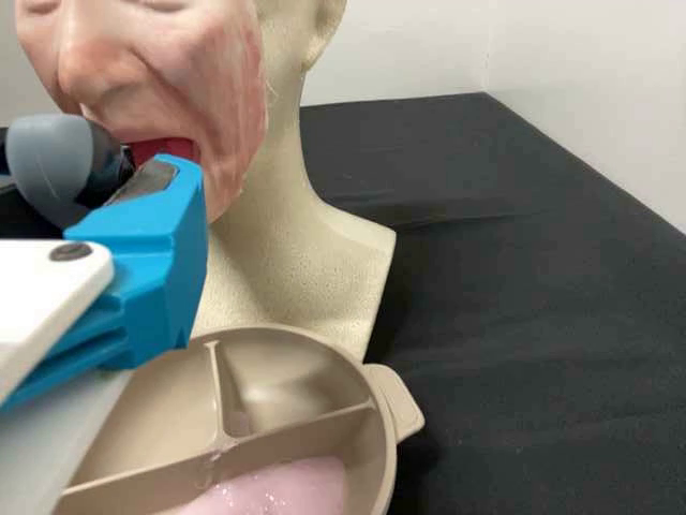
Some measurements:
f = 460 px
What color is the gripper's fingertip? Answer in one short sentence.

The gripper's fingertip is blue.

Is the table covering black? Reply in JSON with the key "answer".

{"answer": "yes"}

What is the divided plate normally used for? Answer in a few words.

Serving foods separately

camera to the spot at (54, 161) distance pls
Answer in a sentence.

The spot at (54, 161) lies at roughly 9.1 cm from the camera.

Is the distance from the camera to point (344, 351) greater than the distance to point (184, 67)? Return a boolean.

True

Depth check: is point (558, 311) in front of point (148, 113) from the camera's point of view? Return a boolean.

False

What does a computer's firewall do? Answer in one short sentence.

A firewall monitors network traffic and blocks unwanted connections.

